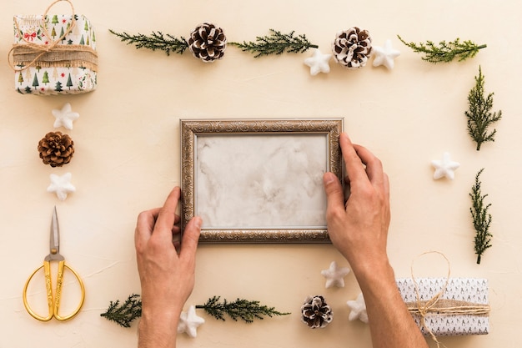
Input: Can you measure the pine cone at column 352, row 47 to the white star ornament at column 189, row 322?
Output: 43.0 centimetres
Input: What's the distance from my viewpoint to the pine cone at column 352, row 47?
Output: 92.6 centimetres
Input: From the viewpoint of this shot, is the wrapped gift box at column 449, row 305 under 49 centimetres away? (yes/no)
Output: no
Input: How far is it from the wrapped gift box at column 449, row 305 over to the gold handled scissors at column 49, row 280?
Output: 54.2 centimetres
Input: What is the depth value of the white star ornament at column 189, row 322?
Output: 94.5 centimetres
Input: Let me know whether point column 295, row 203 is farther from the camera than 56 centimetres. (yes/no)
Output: yes
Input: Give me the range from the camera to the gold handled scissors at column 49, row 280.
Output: 95.2 centimetres
